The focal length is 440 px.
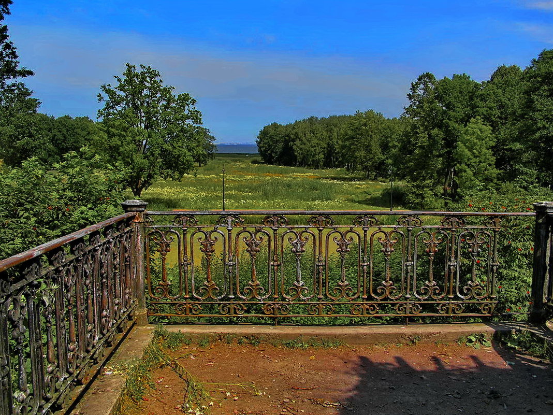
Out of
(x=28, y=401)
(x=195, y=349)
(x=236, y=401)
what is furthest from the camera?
(x=195, y=349)

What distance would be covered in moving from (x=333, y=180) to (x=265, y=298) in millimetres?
48448

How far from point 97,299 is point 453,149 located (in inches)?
1198

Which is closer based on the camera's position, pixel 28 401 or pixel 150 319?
pixel 28 401

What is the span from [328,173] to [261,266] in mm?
58738

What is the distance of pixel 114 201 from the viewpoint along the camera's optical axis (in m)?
5.26

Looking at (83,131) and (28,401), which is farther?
(83,131)

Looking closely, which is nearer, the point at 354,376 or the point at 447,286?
the point at 354,376

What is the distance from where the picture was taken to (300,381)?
338 centimetres

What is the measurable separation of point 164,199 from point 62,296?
25.9 metres

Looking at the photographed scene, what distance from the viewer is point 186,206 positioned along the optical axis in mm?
25547

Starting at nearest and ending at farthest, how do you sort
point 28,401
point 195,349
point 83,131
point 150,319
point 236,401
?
point 28,401 < point 236,401 < point 195,349 < point 150,319 < point 83,131

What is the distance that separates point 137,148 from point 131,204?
21.5 meters

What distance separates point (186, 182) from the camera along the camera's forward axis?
41.8 meters

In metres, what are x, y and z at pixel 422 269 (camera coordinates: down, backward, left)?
(1.02, -7.31, -2.43)

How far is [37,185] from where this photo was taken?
5055mm

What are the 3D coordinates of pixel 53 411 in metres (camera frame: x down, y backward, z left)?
(1.14, -2.48, 1.25)

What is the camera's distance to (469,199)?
6.79 meters

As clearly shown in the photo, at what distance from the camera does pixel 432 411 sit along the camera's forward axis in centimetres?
294

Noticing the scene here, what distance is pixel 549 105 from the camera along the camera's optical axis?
20.3m

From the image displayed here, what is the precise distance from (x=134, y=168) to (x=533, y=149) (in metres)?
20.2

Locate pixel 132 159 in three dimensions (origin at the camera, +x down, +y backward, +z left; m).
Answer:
(-2.59, -23.64, 7.75)

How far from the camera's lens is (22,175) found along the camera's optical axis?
201 inches
